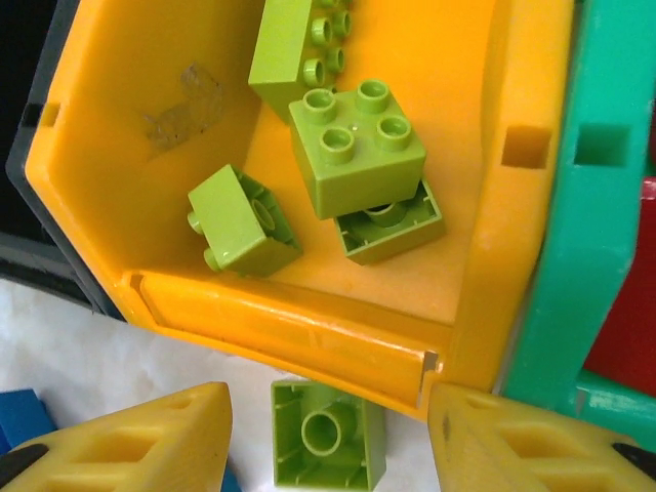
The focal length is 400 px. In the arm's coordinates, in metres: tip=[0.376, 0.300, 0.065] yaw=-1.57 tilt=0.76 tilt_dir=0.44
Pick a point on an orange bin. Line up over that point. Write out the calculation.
Orange bin: pixel (381, 330)
Where the gripper would land: (353, 394)
Gap right in the picture ~ 0.010 m
Gap up in the picture ~ 0.016 m
Picture right, in the arm's axes = (cos(yaw), sin(yaw)) = (cos(-1.57), sin(-1.57)) = (0.001, -1.000)
Picture up, in the arm's axes = (-sin(yaw), cos(yaw)) = (1.000, 0.001)
Move = gap right * picture right + gap up * picture up = 0.010 * (0.001, -1.000) + 0.016 * (1.000, 0.001) = (0.016, -0.010) m
Goal = tip + move = (0.376, 0.300) + (0.016, -0.010) = (0.392, 0.290) m
Distance to move = sqrt(0.016**2 + (-0.010)**2) = 0.019 m
Lined up before moving (within 0.02 m)? 0.019 < 0.02, so yes
